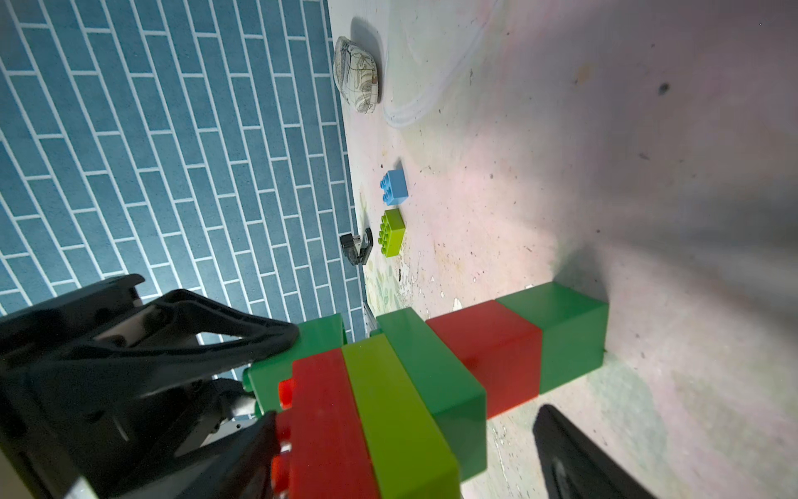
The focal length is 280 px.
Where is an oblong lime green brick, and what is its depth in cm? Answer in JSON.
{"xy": [414, 461], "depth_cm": 6.8}
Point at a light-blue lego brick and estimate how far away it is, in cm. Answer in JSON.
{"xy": [392, 182], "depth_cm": 33.4}
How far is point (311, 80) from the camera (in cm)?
63.3
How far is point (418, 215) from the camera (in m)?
0.32
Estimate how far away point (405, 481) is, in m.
0.06
